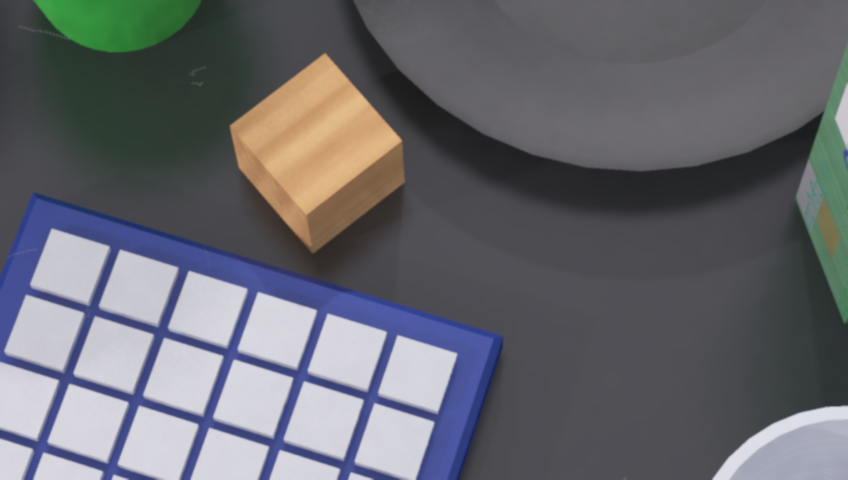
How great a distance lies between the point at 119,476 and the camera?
2.342ft

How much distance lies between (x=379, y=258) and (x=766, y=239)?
0.338 feet

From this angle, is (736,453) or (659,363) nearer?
(736,453)

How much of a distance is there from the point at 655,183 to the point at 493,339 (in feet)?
0.217

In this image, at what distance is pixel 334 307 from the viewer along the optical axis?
727mm

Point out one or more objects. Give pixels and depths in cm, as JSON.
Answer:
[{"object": "block", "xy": [318, 153], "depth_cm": 72.2}]

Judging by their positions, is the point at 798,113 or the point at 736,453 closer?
the point at 736,453

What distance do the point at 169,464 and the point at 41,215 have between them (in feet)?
0.252

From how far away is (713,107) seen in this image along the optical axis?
744 millimetres

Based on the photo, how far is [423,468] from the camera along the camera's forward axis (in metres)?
0.713

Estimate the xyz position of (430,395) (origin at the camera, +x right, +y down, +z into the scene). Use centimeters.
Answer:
(0.2, 4.0, 71.6)

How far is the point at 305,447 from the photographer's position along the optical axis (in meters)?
0.714

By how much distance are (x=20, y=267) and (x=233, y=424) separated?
0.071 metres

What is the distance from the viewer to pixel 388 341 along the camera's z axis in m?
0.724

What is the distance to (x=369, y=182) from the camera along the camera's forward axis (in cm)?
73.2

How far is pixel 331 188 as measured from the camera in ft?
2.359

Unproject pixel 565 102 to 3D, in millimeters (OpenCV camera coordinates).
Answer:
(38, -37, 747)
